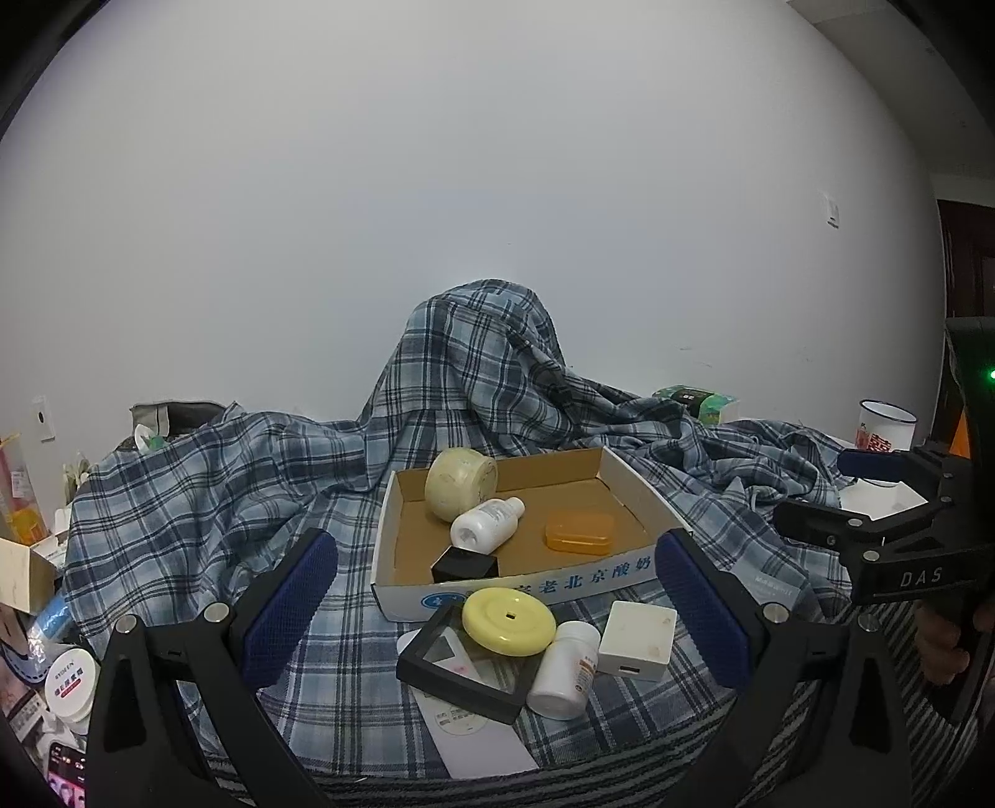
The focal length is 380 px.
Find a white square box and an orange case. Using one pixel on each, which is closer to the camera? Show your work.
White square box: at (638, 641), depth ≈ 19.1 cm
Orange case: at (579, 533), depth ≈ 31.5 cm
Compare the depths: 19.1 < 31.5
Closer to the camera: white square box
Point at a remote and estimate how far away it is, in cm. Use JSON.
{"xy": [473, 740], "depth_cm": 14.2}
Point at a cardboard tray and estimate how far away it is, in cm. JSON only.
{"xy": [622, 473], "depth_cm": 38.2}
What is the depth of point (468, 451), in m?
0.358
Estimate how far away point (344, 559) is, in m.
0.306
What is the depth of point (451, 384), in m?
0.433
